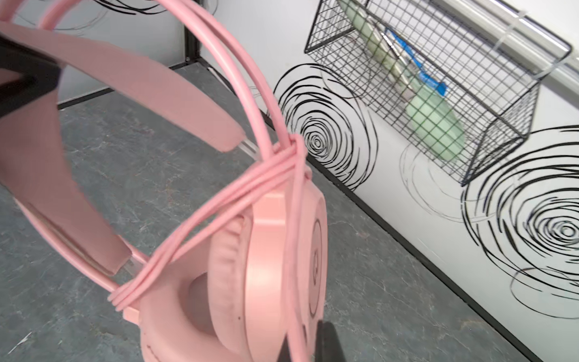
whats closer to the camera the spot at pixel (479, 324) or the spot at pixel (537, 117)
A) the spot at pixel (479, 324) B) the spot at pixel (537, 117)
B
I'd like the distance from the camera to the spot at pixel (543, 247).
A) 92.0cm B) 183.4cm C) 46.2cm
C
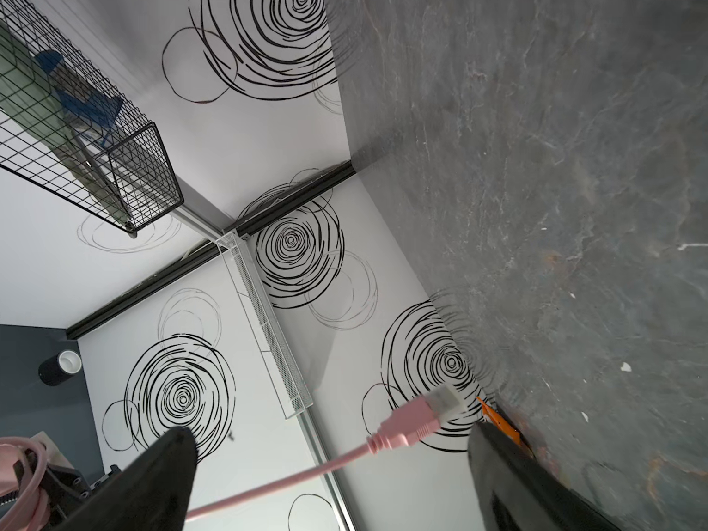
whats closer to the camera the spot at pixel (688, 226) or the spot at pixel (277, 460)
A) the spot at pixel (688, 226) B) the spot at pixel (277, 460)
A
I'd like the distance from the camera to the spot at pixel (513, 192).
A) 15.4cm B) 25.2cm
B
